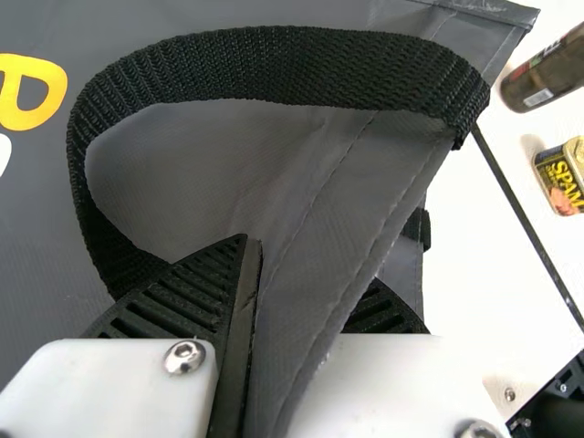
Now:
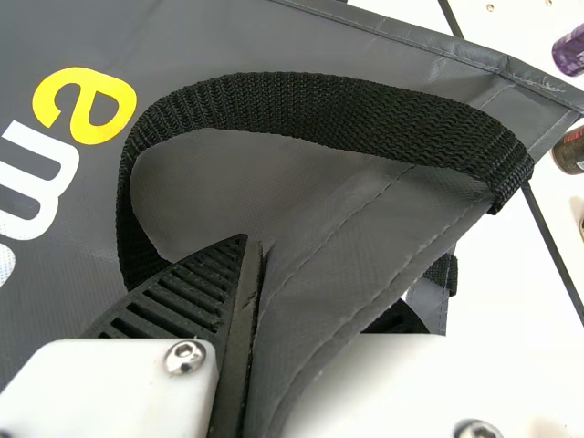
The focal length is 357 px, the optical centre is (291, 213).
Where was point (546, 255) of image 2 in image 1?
[501, 196]
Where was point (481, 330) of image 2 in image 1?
[440, 277]
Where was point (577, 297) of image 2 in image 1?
[534, 233]
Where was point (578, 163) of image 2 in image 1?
[524, 100]
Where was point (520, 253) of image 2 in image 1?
[475, 196]
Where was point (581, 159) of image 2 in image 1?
[528, 95]
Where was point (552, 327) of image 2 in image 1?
[511, 265]
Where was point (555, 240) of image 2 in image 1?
[509, 180]
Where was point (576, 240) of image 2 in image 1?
[530, 178]
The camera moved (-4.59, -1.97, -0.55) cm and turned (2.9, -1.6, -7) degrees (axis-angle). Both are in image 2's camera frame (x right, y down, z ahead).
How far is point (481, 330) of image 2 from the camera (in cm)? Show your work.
Same point in image 1: (440, 277)
Lens distortion: small
Without the rotation = (440, 277) rotated by (-2.9, 1.6, 7) degrees = (443, 315)
Shift in x = 443 - 481 = -38 px
Pixels from centre = 443 - 291 = 152 px
Depth = (focal length * move right - pixels from centre * move ahead) / shift = (357 * (-4.59) - 152 * (-0.55)) / (-38) = (-1638.63 - (-83.6)) / (-38) = -1555.03 / (-38) = 40.9 cm
